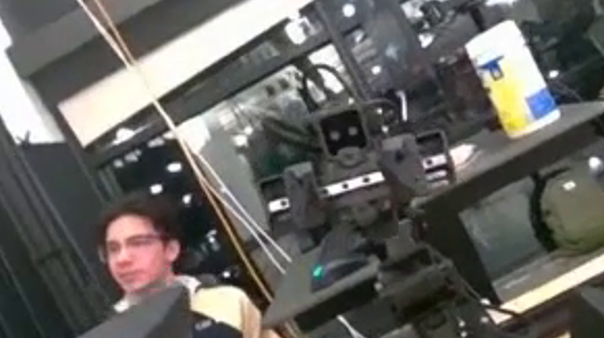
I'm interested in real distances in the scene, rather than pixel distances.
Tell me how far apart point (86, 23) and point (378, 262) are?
10.094 feet

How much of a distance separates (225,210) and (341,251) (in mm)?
2190

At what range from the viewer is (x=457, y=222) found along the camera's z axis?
130.6 centimetres

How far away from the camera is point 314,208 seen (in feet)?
2.00

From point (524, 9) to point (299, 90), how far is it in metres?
1.25

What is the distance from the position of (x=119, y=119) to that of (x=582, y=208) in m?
2.44

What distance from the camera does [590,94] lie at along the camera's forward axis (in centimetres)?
353.2

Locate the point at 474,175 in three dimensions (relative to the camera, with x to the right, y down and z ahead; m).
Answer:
(0.320, 0.013, 1.239)

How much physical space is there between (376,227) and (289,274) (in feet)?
3.04

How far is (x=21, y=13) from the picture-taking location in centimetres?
349.7

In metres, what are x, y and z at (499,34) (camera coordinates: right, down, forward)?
(0.381, -0.258, 1.297)

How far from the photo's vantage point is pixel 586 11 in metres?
3.50

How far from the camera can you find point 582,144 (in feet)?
3.96

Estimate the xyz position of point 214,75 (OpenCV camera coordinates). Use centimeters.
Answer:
(-44.7, -48.0, 354.9)

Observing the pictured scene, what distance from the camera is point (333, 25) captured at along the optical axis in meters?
3.50

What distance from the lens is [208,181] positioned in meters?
3.54

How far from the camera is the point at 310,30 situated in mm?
3520

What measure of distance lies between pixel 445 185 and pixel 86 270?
1.482 feet
